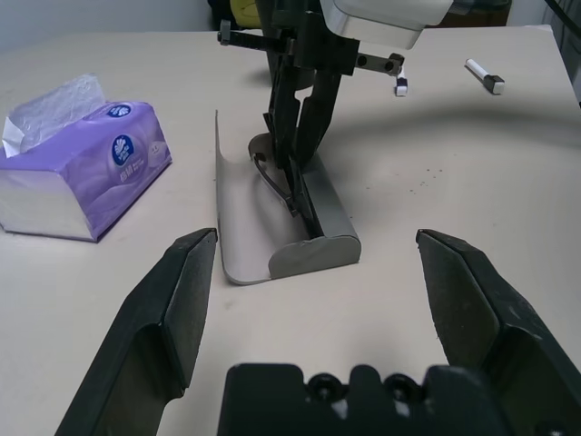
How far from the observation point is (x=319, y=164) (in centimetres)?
27.6

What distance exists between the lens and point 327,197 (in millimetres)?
243

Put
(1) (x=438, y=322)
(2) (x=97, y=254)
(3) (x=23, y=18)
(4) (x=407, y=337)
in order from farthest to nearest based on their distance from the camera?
(3) (x=23, y=18)
(2) (x=97, y=254)
(4) (x=407, y=337)
(1) (x=438, y=322)

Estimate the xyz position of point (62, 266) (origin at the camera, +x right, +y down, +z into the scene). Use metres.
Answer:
(-0.166, 0.035, 0.256)

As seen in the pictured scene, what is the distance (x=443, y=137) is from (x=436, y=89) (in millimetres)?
129

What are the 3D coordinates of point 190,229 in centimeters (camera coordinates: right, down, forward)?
(-7.6, 0.8, 27.3)

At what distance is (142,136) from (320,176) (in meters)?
0.16

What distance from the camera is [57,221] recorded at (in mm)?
265

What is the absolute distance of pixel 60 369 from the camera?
19.2cm

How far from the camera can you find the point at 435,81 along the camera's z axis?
18.00 inches

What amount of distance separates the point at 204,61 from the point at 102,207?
47.7 centimetres

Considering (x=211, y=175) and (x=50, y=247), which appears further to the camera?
(x=211, y=175)

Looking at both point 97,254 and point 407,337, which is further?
point 97,254

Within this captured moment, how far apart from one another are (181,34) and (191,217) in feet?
2.56

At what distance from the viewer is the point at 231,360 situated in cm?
18.6

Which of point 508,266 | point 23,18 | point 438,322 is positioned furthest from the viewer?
point 23,18

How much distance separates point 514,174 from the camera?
283 mm

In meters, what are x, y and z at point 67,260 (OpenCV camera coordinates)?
(-0.164, 0.031, 0.261)

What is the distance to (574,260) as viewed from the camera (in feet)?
0.69

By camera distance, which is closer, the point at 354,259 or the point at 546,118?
the point at 354,259

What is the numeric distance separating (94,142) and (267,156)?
0.456 feet

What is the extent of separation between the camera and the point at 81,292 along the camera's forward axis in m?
0.23

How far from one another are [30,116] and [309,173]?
21.4cm
